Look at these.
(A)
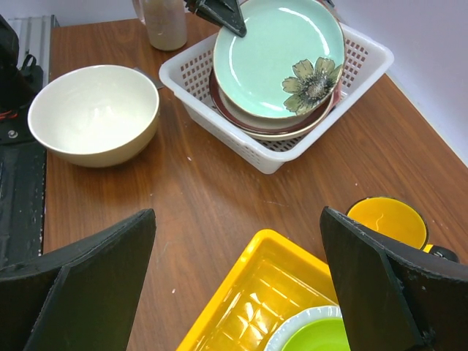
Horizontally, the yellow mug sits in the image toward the right.
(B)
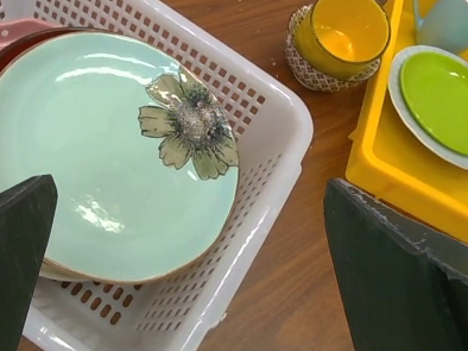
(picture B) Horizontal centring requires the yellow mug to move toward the left.
